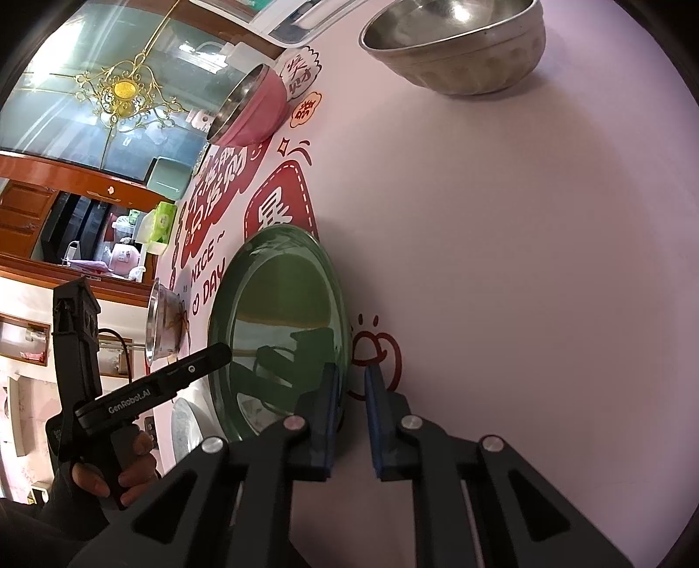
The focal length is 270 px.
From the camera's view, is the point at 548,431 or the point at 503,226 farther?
the point at 503,226

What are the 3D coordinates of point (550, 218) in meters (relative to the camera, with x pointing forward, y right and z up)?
(0.085, 0.084, 0.035)

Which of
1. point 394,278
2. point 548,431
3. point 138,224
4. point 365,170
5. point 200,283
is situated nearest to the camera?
point 548,431

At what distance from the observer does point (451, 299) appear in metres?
0.112

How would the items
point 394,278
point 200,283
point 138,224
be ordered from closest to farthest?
point 394,278, point 200,283, point 138,224

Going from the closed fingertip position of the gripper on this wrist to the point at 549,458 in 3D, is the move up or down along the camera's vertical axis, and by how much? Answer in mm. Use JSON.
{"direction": "down", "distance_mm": 26}

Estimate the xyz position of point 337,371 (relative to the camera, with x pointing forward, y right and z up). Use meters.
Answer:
(0.114, -0.006, -0.031)

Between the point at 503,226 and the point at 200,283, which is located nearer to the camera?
the point at 503,226

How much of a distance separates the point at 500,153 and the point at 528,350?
0.094 m

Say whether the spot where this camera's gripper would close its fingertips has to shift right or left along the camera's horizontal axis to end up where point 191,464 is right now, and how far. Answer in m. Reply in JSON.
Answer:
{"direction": "left", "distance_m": 0.045}

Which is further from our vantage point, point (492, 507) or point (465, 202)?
point (465, 202)

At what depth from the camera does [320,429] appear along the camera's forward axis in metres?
0.075

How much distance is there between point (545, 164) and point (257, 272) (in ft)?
0.662

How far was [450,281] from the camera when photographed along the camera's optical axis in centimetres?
11.4

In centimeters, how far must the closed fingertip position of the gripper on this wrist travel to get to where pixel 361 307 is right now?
3.6

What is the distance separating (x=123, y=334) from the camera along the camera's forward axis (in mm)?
1325

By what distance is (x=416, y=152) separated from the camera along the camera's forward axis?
13.5cm

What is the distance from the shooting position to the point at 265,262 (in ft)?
0.634

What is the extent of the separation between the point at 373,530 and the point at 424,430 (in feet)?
0.338

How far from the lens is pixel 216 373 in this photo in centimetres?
21.4

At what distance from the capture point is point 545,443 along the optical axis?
73mm

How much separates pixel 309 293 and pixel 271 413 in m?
0.089

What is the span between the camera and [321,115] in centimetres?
20.9

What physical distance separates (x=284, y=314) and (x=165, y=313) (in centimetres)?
28.9

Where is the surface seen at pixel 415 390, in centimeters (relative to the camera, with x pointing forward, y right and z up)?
(11.6, 3.0, -4.2)

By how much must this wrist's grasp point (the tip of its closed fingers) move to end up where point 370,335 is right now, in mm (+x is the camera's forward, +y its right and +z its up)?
(8, 9, 18)

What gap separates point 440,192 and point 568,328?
0.089 metres
